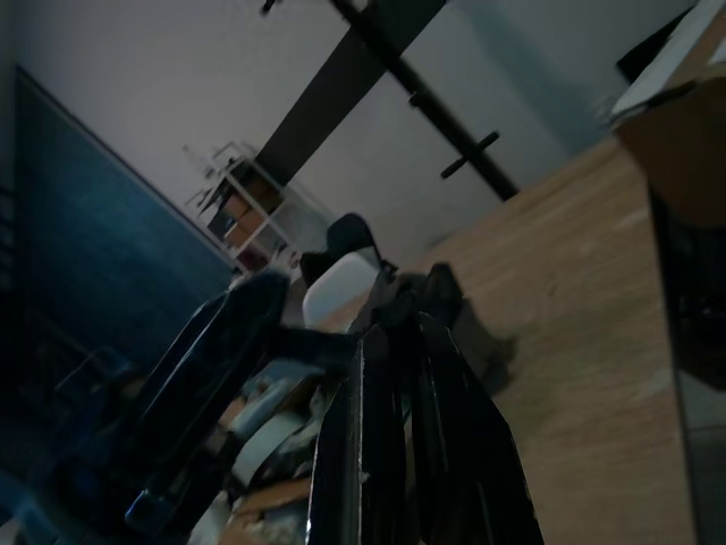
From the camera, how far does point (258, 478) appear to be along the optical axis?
1.357 feet

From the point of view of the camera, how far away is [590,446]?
0.871ft

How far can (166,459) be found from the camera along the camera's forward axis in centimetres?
13.4

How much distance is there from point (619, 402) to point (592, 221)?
258 mm

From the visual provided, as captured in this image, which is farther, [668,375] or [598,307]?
[598,307]

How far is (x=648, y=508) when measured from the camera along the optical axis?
21.4 centimetres

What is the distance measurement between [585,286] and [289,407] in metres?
0.306

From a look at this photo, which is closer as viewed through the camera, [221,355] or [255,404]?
[221,355]

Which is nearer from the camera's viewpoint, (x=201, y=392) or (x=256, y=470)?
(x=201, y=392)

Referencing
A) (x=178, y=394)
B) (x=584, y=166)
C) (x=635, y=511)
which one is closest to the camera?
(x=178, y=394)

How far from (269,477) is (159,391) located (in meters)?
0.320

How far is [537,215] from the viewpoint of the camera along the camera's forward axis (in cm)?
60.4

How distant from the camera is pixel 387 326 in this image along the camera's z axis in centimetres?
9.8

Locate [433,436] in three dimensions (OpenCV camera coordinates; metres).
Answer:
(0.010, 0.025, 0.067)

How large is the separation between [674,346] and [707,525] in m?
0.108

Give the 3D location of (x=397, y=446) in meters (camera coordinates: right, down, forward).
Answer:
(0.005, 0.026, 0.067)

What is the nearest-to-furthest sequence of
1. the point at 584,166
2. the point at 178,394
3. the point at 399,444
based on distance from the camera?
1. the point at 399,444
2. the point at 178,394
3. the point at 584,166

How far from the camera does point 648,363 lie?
28.3 cm

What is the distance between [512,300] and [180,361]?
15.80 inches

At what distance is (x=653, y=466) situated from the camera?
228 mm

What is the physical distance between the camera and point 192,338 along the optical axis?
13.5 centimetres

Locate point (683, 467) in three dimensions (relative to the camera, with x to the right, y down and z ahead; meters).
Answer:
(0.152, 0.095, 0.218)
